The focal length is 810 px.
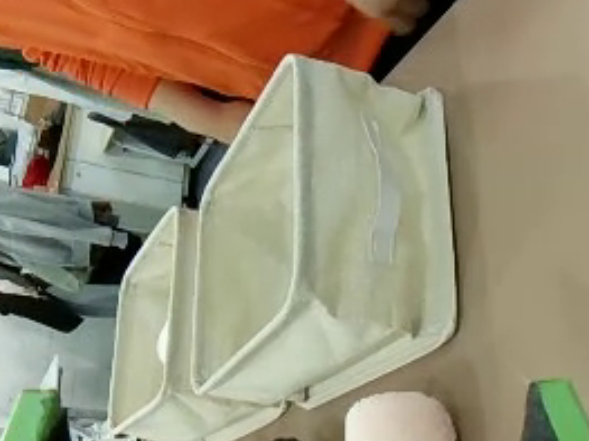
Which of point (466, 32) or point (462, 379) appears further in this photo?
point (466, 32)

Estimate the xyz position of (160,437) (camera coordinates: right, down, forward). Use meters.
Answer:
(-0.169, 0.273, 0.987)

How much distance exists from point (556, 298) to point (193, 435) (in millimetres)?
590

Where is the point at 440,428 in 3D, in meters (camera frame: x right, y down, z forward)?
(0.099, 0.142, 0.537)

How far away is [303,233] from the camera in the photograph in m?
0.548

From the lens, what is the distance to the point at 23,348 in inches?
203.59

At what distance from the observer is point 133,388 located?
1.047 metres

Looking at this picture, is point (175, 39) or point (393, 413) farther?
point (175, 39)

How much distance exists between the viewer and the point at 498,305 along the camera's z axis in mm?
541

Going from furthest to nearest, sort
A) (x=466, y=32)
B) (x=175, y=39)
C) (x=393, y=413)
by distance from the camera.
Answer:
(x=175, y=39) → (x=466, y=32) → (x=393, y=413)

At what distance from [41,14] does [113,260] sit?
7.229 ft

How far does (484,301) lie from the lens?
55.5cm

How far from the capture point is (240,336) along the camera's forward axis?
79.9 cm

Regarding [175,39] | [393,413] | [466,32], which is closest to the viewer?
[393,413]

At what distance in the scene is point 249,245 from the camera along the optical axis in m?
0.838

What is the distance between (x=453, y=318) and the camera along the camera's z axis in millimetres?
573

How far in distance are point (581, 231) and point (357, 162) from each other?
0.181 m

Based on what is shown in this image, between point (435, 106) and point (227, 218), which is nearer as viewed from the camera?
point (435, 106)

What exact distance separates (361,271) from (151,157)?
428.6cm

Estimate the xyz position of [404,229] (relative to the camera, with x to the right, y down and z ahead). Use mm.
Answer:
(80, 7, 592)

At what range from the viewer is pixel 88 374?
5.323 meters

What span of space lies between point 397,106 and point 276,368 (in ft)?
0.756

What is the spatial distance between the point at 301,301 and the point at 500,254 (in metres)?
0.142
